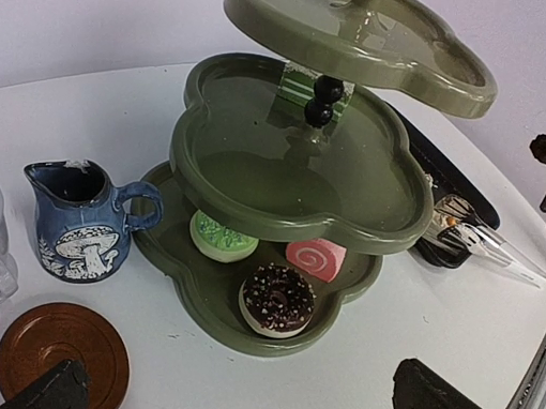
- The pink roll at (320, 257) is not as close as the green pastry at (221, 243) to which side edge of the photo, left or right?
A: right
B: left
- B
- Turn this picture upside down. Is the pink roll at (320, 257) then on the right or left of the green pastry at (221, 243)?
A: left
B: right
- A
